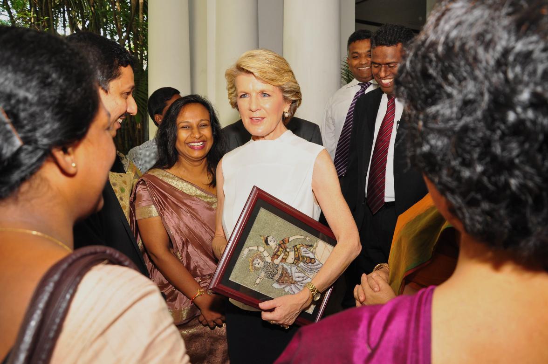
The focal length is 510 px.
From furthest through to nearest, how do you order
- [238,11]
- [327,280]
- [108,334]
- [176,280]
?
[238,11], [176,280], [327,280], [108,334]

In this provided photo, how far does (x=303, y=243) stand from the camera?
7.30ft

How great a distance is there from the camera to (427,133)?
2.79ft

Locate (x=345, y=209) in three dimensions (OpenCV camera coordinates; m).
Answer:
(0.32, 0.13, 2.28)

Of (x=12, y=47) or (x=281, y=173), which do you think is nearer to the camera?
(x=12, y=47)

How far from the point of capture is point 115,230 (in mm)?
2078

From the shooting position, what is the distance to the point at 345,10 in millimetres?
6879

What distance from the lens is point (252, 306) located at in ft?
7.51

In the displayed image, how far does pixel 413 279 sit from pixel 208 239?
1.73m

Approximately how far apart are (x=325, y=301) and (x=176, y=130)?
1666mm

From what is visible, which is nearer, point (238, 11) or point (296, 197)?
point (296, 197)

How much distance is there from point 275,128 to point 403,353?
1791 millimetres

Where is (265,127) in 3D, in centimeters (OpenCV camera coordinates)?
(-4, -27, 253)

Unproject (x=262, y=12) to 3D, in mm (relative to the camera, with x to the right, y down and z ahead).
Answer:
(-163, -2320, 6980)

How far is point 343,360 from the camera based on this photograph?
94 centimetres

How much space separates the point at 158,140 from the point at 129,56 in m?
1.09

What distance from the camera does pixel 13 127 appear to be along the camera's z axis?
0.90 m

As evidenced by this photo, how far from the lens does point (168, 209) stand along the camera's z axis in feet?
10.3

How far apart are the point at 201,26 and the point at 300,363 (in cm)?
677

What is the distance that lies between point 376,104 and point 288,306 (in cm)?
202

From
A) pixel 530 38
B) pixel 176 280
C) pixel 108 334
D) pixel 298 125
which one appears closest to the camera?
pixel 530 38

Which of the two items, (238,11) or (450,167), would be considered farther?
(238,11)

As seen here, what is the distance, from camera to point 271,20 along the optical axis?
7035mm
